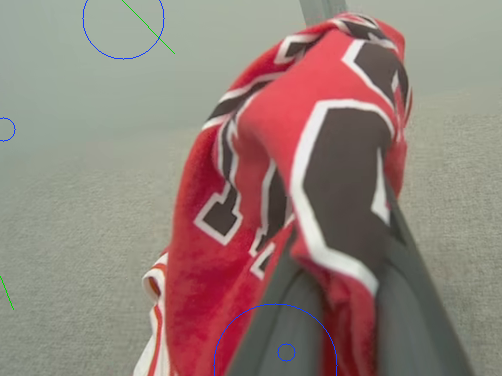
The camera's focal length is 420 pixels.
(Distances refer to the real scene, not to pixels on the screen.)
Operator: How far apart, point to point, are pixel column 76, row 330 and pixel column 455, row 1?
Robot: approximately 23.9 in
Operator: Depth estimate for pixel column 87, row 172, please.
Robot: approximately 19.2 in
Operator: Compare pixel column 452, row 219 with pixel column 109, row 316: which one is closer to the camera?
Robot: pixel column 452, row 219
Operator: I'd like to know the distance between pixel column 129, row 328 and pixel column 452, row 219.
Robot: approximately 8.2 in
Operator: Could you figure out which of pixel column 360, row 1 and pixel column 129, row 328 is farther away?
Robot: pixel column 360, row 1
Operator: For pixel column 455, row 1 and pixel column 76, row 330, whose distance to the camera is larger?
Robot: pixel column 455, row 1
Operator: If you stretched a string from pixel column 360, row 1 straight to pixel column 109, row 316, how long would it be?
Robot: approximately 21.7 in
